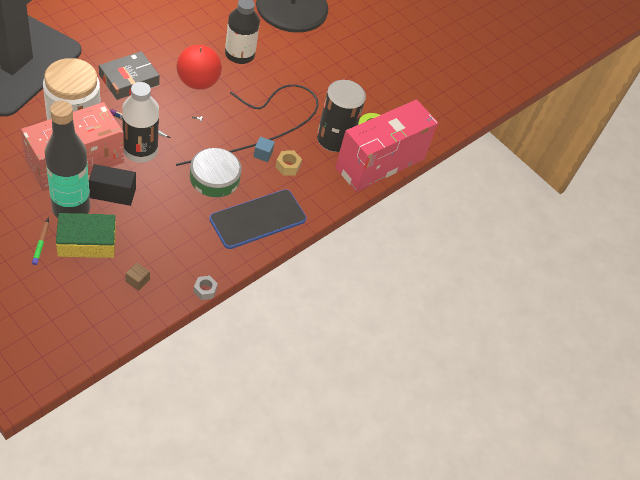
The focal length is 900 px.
Looking at this photo, would you say the point at (x=626, y=128) is nearer to the camera than the sponge @ (x=86, y=235)? Write 1 for yes and 0 for no.
0

the depth at the point at (x=404, y=194) (meters)? Number only.
2.45

what depth is the nut @ (x=207, y=282) at
Give it in meters. Number only.
1.40

does the can @ (x=215, y=172) sit further than 0.75 meters away from the lens
Write 1 for yes and 0 for no.
1

What is the depth value of the bottle @ (x=66, y=164) (meters)? Number only.
1.31

The point at (x=250, y=296) or the point at (x=193, y=185), which one's closer?
point at (x=193, y=185)

Find the difference in distance from the camera, the point at (x=416, y=92) versus the point at (x=150, y=236). Give it in meters. Number only.
0.29

What's the straight distance from the nut @ (x=207, y=282) over to the bottle @ (x=66, y=164) (meters)? Number only.
0.28

